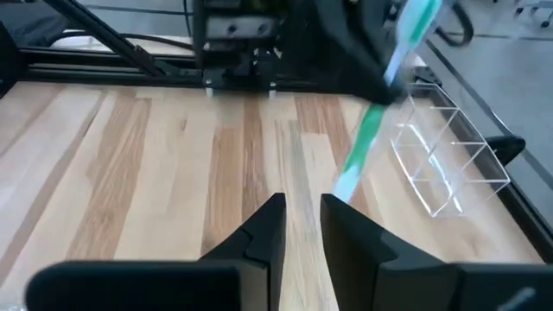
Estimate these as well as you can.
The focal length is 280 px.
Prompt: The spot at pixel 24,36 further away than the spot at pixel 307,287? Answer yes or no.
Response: yes

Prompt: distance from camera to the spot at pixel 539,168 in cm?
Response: That's 176 centimeters.

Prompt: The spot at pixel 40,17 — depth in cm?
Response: 48 centimeters from the camera.

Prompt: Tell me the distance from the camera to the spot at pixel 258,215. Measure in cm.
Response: 8 centimeters from the camera.

